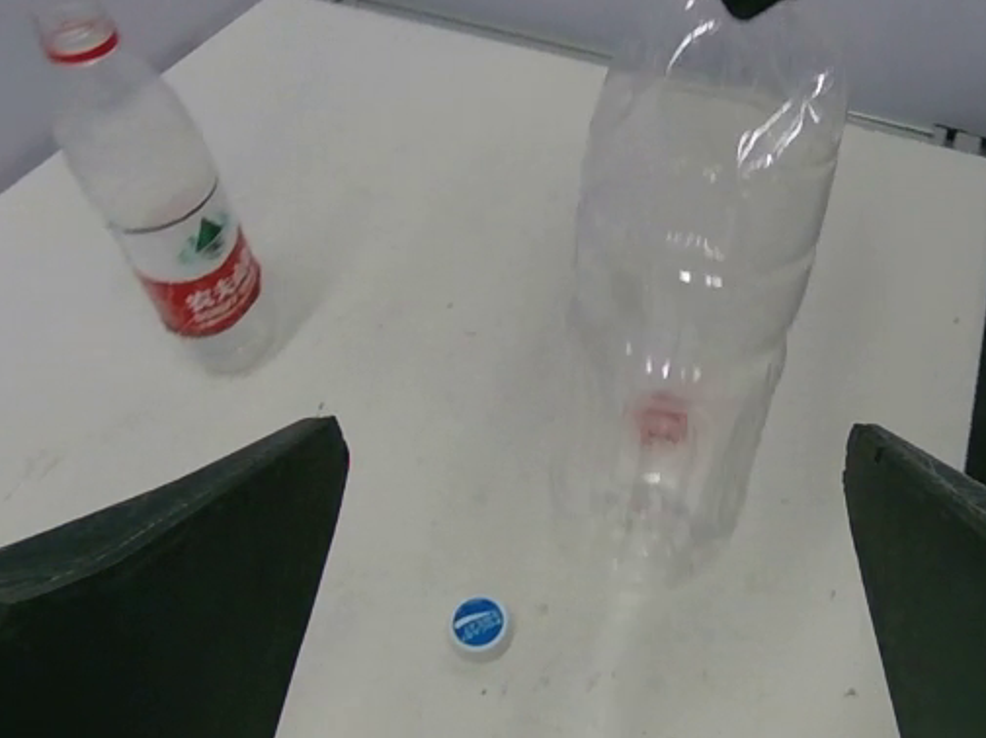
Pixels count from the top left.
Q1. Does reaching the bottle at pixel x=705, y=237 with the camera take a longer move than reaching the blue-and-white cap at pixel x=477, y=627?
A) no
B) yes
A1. A

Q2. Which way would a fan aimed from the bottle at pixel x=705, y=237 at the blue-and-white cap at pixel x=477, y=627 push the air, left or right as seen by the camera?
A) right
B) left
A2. B

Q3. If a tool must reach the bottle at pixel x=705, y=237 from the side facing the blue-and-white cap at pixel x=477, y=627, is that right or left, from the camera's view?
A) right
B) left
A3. B

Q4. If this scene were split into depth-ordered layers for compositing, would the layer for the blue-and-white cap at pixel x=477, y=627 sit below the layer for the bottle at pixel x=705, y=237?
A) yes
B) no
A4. A

